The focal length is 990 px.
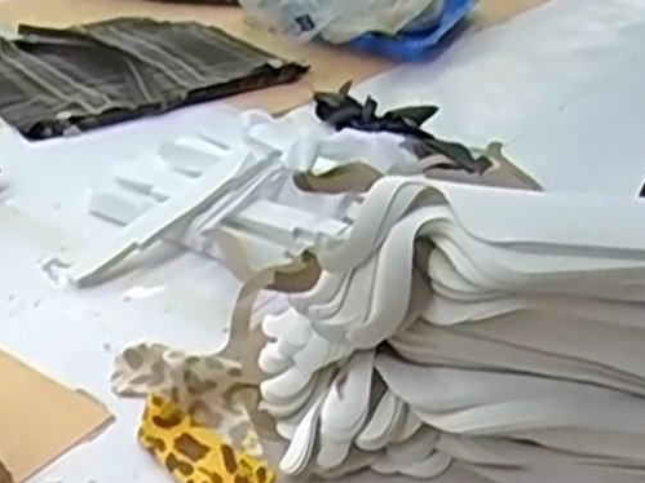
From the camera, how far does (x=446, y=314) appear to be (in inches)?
23.09

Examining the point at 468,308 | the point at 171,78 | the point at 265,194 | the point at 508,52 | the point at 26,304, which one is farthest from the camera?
the point at 508,52

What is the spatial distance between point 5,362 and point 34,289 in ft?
0.29

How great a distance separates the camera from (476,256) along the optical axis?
55.1 centimetres

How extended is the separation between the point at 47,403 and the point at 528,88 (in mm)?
898

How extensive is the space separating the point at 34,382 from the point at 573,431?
356 millimetres

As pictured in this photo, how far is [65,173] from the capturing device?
2.983 ft

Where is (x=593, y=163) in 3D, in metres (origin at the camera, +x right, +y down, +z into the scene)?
(0.381, -0.110, 1.381)

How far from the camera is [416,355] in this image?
0.62 metres

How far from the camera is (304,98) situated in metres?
1.10

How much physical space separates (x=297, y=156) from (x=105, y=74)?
395 mm

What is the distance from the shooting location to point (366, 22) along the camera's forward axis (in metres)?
1.19

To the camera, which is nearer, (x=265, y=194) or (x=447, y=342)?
(x=447, y=342)

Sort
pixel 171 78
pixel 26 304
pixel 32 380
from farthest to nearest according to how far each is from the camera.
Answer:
pixel 171 78
pixel 26 304
pixel 32 380

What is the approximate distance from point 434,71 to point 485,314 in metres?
0.78

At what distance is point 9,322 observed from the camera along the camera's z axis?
2.390 feet

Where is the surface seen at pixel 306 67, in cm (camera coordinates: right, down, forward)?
(-1.8, -20.7, 117.3)

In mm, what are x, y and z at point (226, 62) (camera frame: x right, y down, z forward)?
(-112, -211, 1160)

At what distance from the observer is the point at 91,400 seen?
65.9cm

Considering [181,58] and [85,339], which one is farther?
[181,58]

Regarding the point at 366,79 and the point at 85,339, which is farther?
the point at 366,79

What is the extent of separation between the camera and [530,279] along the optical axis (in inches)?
21.54

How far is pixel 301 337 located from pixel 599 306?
0.598ft
